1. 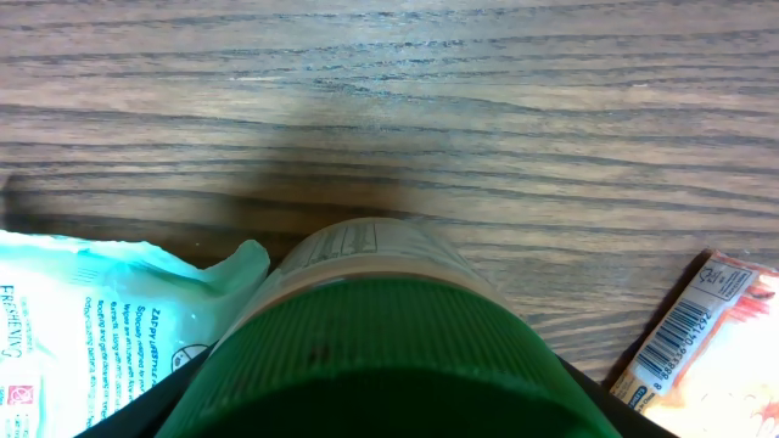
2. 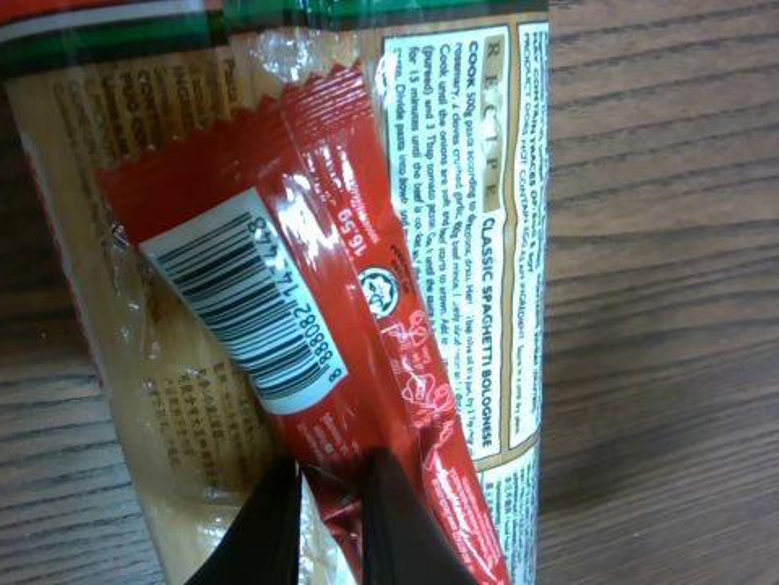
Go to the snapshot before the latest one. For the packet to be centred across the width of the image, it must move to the left.
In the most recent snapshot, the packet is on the left.
